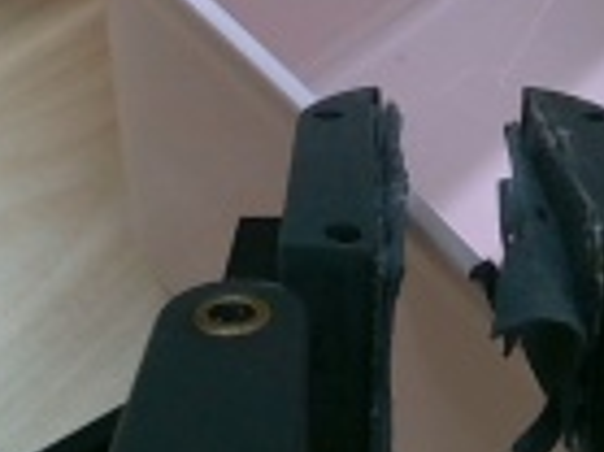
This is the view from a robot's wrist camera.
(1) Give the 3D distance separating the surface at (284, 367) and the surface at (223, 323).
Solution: 0.8 centimeters
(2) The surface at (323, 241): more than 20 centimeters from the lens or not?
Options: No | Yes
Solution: No
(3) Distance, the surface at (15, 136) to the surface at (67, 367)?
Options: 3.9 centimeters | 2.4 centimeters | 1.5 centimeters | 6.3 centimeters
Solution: 6.3 centimeters
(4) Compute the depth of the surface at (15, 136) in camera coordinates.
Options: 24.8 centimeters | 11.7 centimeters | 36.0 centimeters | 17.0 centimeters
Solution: 24.8 centimeters
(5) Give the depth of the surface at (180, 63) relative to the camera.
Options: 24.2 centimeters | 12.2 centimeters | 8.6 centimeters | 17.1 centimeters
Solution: 12.2 centimeters
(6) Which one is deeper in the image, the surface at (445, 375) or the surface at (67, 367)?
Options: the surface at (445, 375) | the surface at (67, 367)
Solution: the surface at (67, 367)
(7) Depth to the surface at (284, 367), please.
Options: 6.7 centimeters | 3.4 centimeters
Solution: 6.7 centimeters
